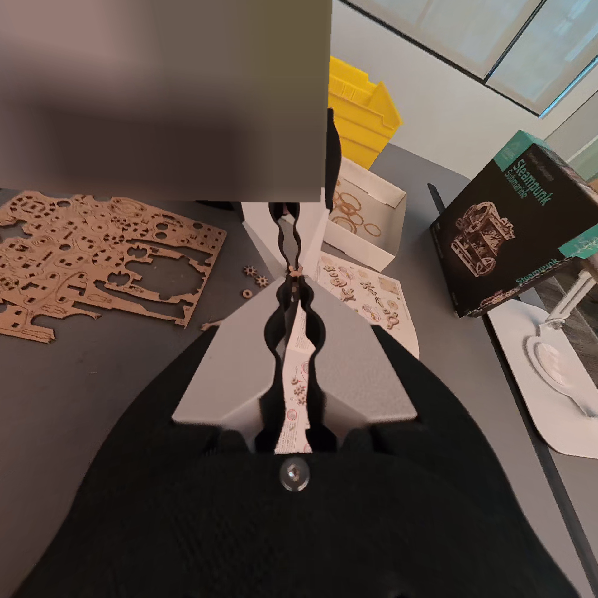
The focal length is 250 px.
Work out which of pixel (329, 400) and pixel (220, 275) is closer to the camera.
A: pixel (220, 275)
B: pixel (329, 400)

B: pixel (329, 400)

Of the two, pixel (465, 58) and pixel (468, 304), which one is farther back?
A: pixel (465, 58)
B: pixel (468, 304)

A: pixel (465, 58)

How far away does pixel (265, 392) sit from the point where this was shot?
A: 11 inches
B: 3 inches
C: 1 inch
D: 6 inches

B: 3 inches

